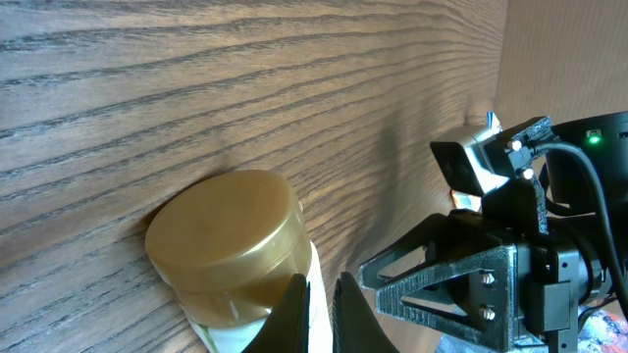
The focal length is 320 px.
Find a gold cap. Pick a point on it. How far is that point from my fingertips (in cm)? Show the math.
Where the fingertips would meet: at (312, 290), depth ≈ 9.5 cm
Gold cap: at (228, 229), depth ≈ 9.5 cm
Ahead = object depth - fingertip depth = 9.5 - 9.5 = 0.0 cm
Right of the fingertips ≈ -2.5 cm
Down from the fingertips ≈ -1.8 cm
Distance = √(ahead² + right² + down²) = √(0.0² + (-2.5)² + (-1.8)²) = 3.1 cm
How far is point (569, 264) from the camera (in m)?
0.165
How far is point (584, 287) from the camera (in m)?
0.186
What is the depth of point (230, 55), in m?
0.123
